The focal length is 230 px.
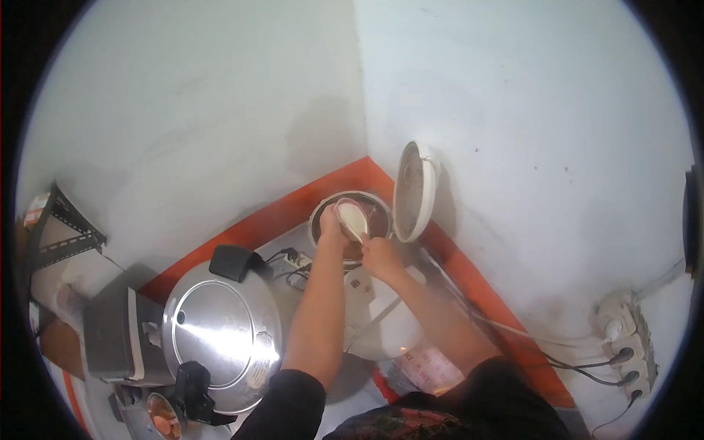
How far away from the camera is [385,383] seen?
1.874ft

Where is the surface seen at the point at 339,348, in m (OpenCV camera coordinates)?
(-0.033, 0.220, 0.342)

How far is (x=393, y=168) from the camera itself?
72.2 centimetres

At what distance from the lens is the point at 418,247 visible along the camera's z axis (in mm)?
837

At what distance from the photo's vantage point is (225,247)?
0.433 metres

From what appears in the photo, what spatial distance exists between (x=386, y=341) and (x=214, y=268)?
0.429 metres

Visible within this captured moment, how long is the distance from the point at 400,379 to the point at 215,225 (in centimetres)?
79.9

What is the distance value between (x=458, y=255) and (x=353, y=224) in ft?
1.389

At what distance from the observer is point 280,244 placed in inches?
33.65

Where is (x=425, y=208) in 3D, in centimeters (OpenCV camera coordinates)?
(13.3, -2.6, 43.4)

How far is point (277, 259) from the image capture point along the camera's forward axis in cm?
85.4

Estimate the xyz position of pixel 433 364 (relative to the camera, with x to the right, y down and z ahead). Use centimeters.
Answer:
(24.3, 46.8, 59.4)

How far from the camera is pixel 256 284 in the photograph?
42.3 centimetres

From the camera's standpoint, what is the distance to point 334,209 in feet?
1.757

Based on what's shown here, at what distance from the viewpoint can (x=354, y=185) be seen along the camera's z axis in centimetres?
94.3
